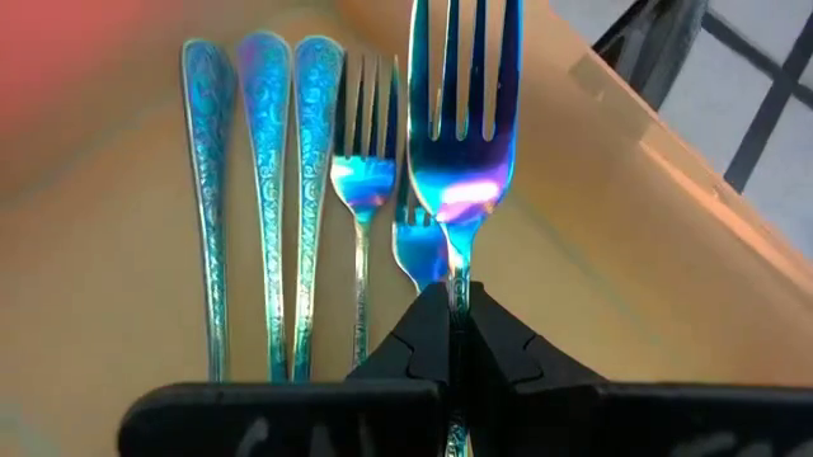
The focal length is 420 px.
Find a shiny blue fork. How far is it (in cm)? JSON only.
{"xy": [461, 165], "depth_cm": 9.7}
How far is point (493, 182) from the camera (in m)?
0.098
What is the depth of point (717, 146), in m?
1.279
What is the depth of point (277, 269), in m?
0.144
